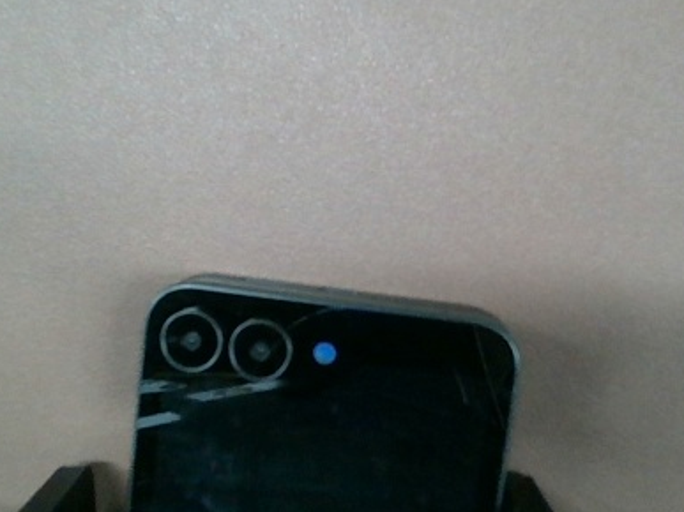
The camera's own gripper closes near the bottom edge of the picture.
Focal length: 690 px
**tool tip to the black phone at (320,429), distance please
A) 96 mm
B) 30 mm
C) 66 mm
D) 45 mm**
D

